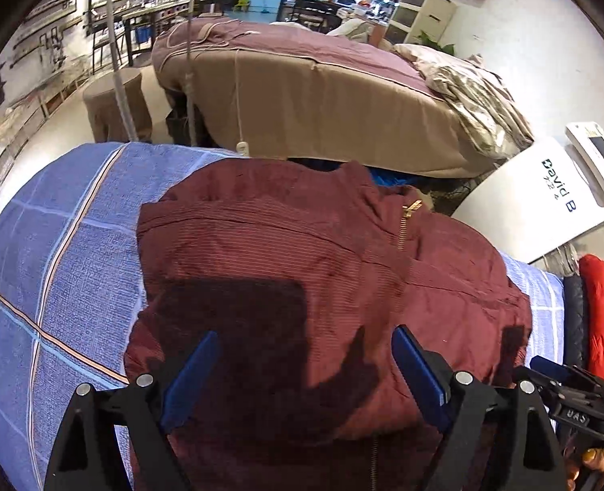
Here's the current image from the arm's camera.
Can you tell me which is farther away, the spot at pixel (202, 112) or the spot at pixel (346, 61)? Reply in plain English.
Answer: Farther: the spot at pixel (202, 112)
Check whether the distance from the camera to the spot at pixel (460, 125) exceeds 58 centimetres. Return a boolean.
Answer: True
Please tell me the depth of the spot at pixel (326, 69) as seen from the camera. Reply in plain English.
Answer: Close to 71.9 centimetres.
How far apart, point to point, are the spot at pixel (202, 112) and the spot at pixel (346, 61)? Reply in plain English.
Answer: Around 62.6 centimetres.
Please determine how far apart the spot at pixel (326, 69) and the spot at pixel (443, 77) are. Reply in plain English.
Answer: It's about 54.9 centimetres.
